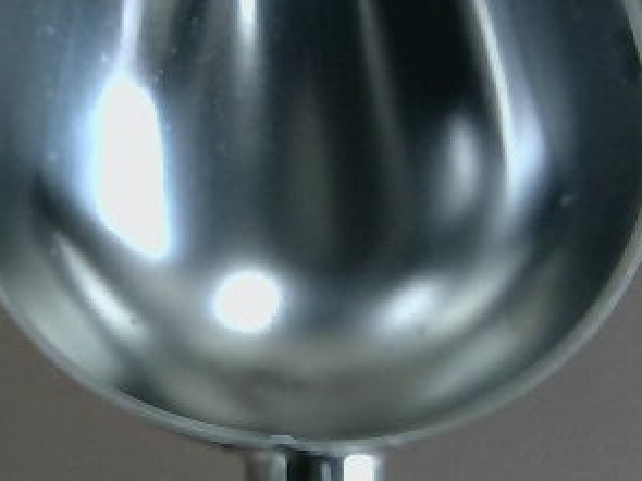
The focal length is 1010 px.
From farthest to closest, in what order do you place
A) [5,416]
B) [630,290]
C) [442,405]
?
[630,290] → [5,416] → [442,405]

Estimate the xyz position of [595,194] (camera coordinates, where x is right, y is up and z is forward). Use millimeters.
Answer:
(39, 6, 151)

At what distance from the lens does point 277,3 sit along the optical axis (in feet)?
0.497

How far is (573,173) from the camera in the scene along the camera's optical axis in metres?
0.151

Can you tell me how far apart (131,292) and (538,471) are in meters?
0.206

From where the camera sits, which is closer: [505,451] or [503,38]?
[503,38]

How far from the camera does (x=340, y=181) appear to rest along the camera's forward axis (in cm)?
14.6

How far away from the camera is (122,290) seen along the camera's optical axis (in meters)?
0.138

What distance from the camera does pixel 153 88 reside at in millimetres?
147

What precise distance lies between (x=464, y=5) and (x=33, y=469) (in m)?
0.212

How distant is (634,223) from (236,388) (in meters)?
0.063

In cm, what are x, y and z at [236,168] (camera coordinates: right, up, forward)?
(-1.2, 1.0, 14.5)

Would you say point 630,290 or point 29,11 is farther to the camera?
point 630,290

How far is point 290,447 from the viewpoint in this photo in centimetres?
10.7

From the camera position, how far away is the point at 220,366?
13.6 cm

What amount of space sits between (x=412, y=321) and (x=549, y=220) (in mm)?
25

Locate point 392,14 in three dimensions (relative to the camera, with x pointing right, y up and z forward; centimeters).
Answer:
(1.0, 3.3, 15.2)

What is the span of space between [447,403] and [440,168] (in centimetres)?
3.4

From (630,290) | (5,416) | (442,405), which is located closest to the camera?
(442,405)

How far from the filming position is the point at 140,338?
5.35 inches

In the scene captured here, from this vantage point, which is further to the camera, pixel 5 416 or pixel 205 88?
pixel 5 416

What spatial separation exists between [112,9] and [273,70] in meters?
0.025

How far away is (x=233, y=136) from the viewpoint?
146mm
